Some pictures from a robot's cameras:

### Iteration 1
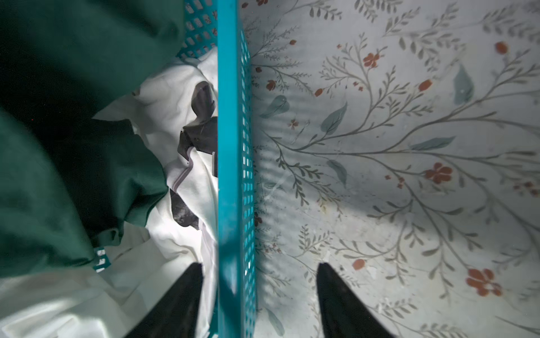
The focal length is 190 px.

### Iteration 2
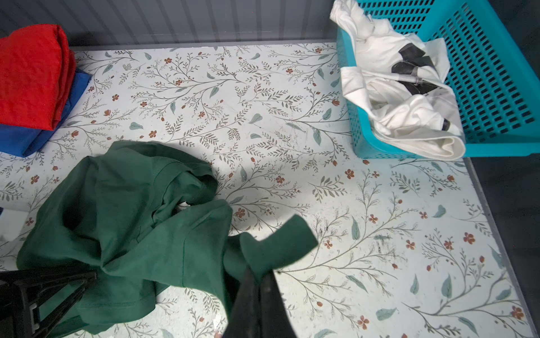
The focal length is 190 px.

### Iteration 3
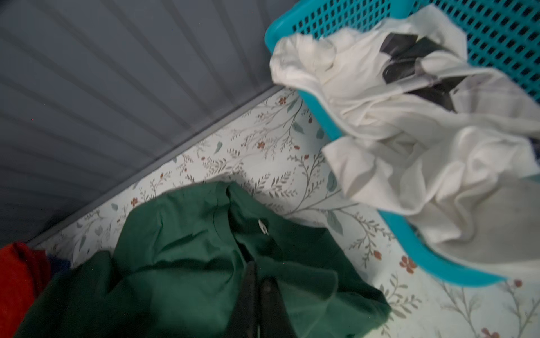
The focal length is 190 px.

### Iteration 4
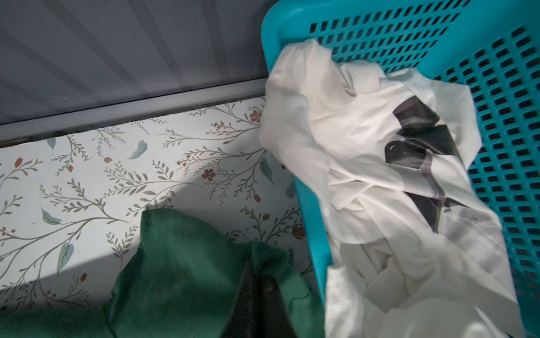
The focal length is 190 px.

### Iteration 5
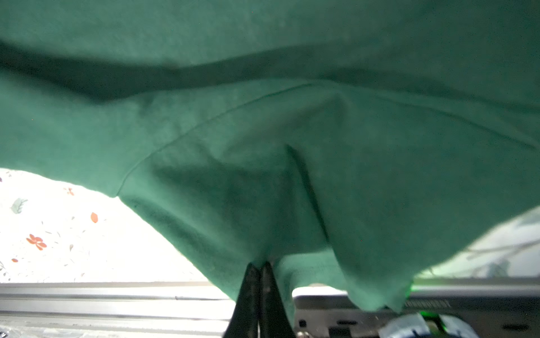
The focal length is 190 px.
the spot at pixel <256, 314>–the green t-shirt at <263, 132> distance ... 7.4 cm
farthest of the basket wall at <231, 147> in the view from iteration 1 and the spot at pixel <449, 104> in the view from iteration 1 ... the spot at pixel <449, 104> in the view from iteration 1
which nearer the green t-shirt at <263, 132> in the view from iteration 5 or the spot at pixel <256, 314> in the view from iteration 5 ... the spot at pixel <256, 314> in the view from iteration 5
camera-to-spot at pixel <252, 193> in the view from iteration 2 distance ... 34.1 cm
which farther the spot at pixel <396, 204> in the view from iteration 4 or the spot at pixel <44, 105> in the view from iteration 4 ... the spot at pixel <44, 105> in the view from iteration 4
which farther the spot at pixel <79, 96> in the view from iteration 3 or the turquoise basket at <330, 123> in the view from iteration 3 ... the spot at pixel <79, 96> in the view from iteration 3
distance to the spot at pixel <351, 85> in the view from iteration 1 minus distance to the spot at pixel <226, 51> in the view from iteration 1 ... 7.0 cm
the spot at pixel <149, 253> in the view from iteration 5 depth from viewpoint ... 16.2 cm
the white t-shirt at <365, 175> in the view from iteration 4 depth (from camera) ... 21.1 cm
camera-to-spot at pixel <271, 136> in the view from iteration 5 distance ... 10.3 cm
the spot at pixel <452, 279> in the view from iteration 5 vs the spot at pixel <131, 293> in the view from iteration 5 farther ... the spot at pixel <131, 293> in the view from iteration 5
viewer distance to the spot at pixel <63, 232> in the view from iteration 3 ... 44.9 cm
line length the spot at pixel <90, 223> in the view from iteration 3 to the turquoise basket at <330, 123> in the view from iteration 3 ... 54.1 cm
